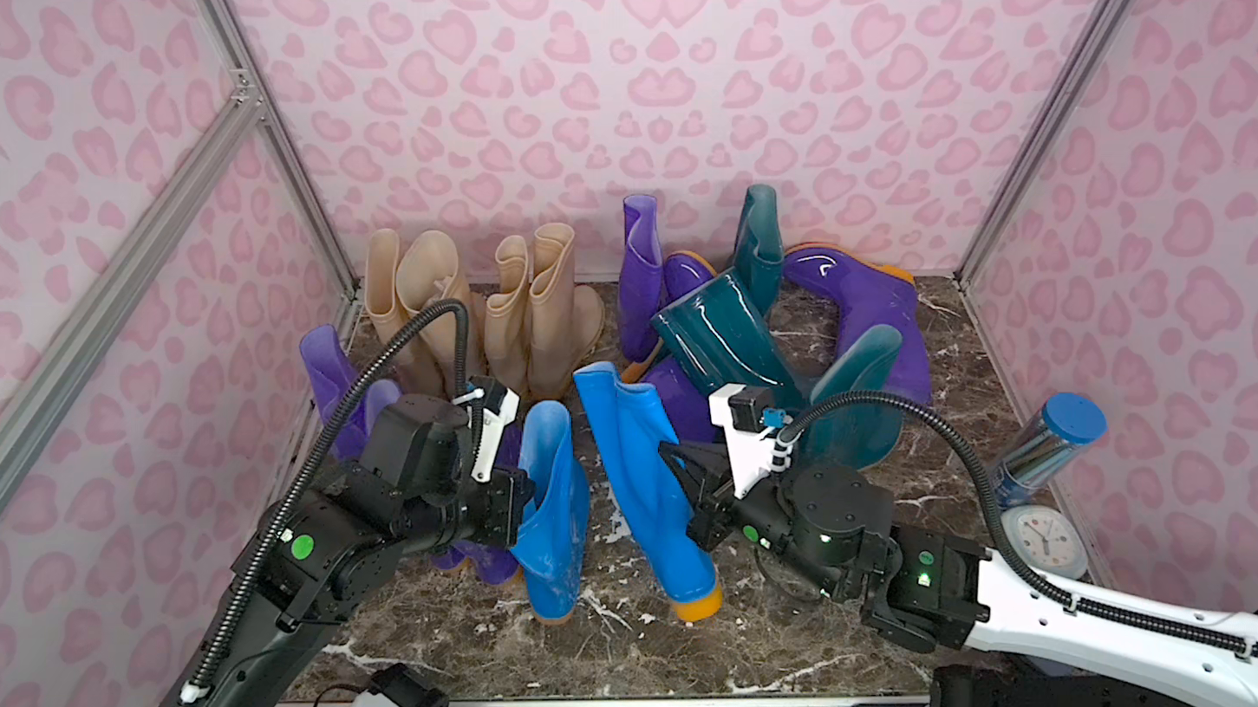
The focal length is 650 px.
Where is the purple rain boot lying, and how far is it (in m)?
(649, 283), 0.907 m
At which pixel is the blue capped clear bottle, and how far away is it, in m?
(1065, 424), 0.789 m
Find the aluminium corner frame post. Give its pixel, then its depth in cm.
(249, 107), 91.5 cm
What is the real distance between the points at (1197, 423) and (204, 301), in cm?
128.0
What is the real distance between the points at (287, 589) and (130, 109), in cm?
64.8
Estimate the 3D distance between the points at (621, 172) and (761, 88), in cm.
26.2
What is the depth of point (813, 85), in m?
0.98
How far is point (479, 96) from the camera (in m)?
1.00
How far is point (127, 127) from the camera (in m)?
0.74
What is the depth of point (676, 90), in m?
0.99
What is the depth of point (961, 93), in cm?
99.1
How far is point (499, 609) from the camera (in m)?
0.85
